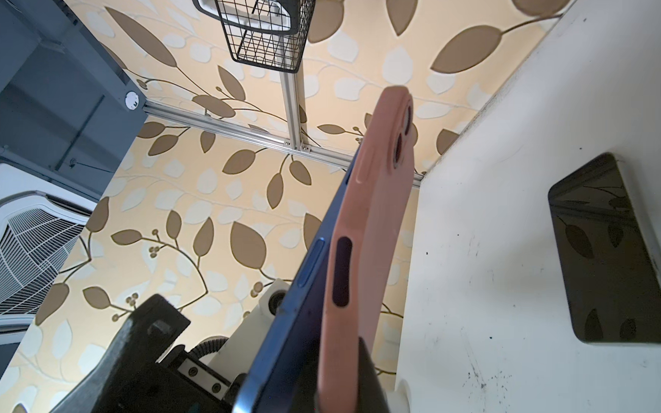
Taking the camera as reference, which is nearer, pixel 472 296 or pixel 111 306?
pixel 472 296

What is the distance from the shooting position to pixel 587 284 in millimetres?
213

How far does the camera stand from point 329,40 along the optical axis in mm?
497

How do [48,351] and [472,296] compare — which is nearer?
[472,296]

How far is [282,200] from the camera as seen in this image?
82.4cm

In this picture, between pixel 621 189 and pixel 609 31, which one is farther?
pixel 609 31

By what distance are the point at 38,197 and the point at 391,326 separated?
2.247 metres

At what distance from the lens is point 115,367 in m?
0.119

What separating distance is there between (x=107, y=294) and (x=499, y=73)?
3.465 ft

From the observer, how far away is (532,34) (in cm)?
39.0

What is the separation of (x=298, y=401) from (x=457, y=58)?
21.67 inches

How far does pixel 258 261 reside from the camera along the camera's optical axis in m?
0.760

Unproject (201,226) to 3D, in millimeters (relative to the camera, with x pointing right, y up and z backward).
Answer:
(-390, -56, -785)

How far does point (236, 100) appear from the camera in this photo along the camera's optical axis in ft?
2.448

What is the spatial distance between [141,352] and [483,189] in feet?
1.547

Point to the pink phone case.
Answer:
[370,230]

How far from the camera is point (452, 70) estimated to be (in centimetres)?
48.0

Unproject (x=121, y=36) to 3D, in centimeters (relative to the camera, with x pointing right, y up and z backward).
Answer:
(-51.2, 39.0, -64.2)
